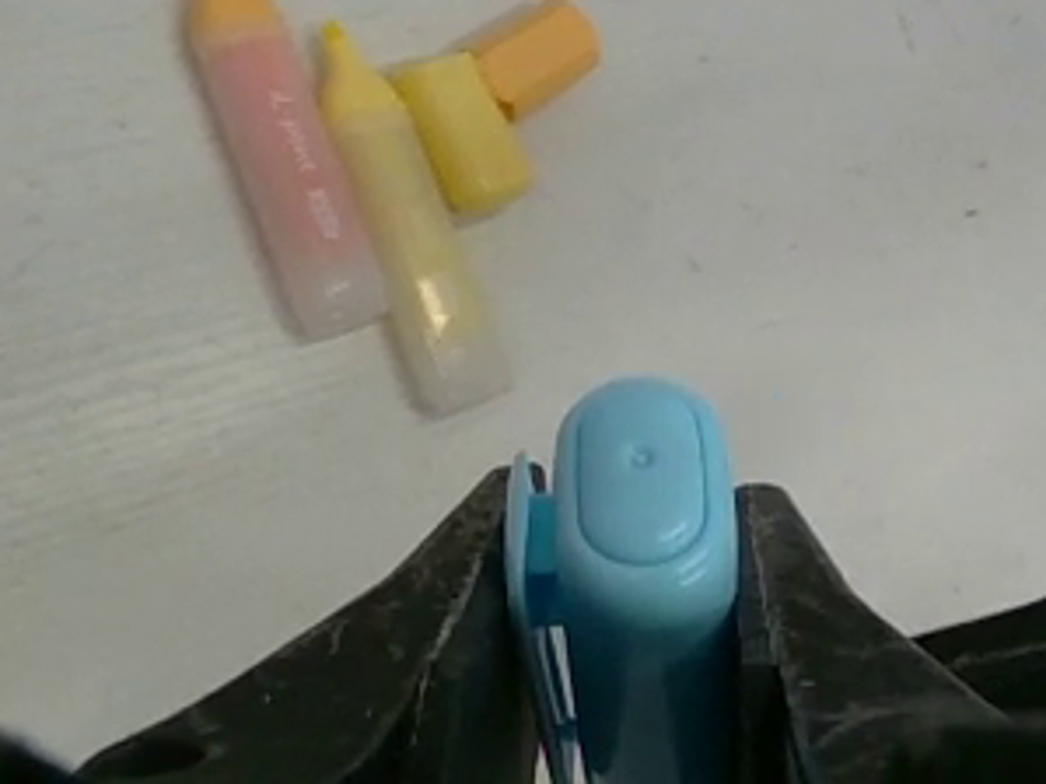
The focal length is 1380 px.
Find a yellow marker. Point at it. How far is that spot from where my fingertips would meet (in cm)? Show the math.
Where the fingertips would meet: pixel (641, 510), depth ≈ 14.9 cm
Yellow marker: pixel (442, 316), depth ≈ 34.5 cm
Ahead = object depth − fingertip depth = 34.5 − 14.9 = 19.6 cm
Right of the fingertips ≈ -5.7 cm
Down from the fingertips ≈ -2.7 cm
Straight-line distance = √(ahead² + right² + down²) = √(19.6² + (-5.7)² + (-2.7)²) = 20.6 cm
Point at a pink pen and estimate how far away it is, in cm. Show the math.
Location: (239, 36)
Edge pixels: (229, 147), (315, 115)
Span in pixels = √((315 − 229)² + (147 − 115)²) = 92 px
True span ≈ 2.1 cm
Depth = focal length × true span / span in pixels = 1380 × 2.1 / 92 = 31.5 cm
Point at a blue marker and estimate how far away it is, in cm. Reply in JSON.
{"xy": [627, 554], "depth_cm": 10.6}
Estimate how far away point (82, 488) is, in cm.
29.8
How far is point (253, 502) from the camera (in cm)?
31.9
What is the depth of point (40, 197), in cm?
30.5
